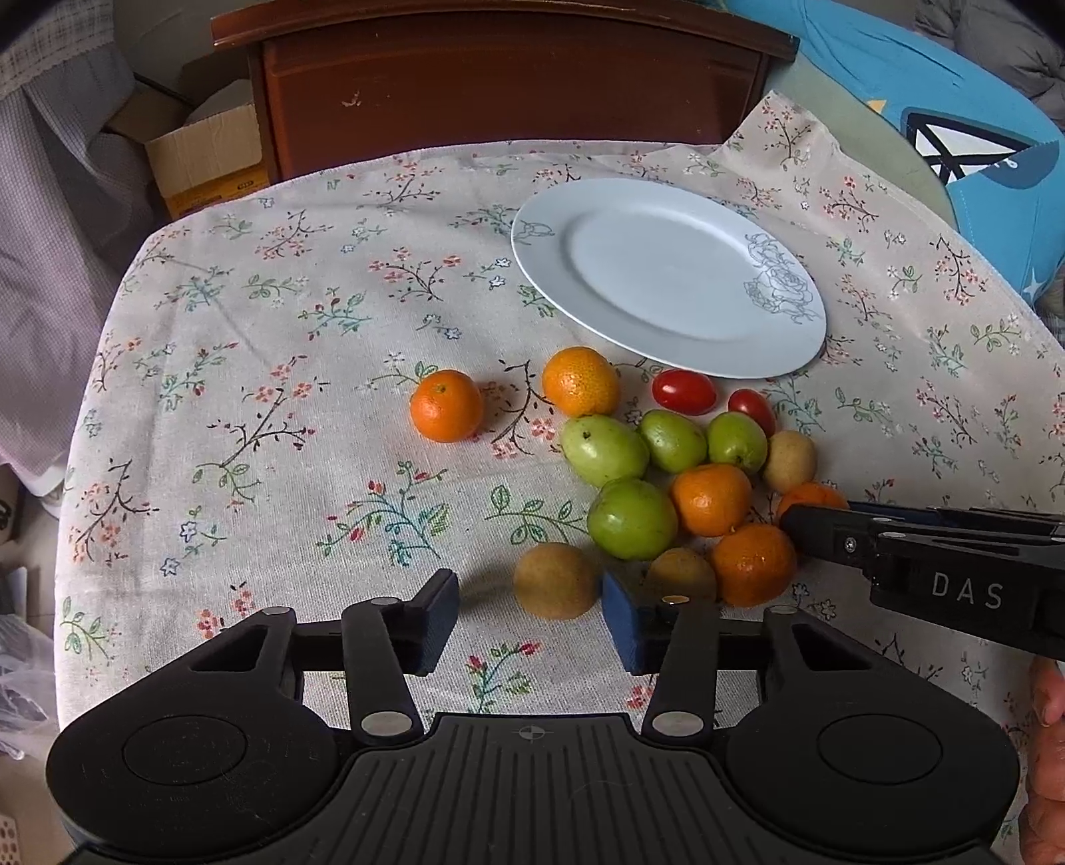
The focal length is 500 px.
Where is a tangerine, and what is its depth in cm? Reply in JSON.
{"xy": [445, 404], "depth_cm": 19.1}
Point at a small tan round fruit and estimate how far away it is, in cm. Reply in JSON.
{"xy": [556, 581], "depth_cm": 15.5}
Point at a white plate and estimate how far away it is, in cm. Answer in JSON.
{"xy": [656, 268], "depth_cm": 28.3}
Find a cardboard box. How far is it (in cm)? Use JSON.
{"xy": [205, 164], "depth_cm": 34.6}
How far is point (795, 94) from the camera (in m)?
0.329
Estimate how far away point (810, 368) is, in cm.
24.9
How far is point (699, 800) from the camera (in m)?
0.045
